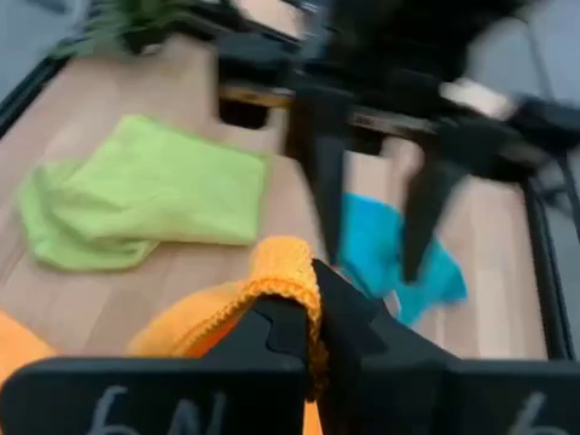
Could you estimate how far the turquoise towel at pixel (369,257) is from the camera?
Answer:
46.5 centimetres.
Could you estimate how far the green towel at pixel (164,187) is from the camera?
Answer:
44.2 centimetres.
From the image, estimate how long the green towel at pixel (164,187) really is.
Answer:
28.9 centimetres.
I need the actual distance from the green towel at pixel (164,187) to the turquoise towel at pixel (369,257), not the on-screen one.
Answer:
25.0 centimetres.
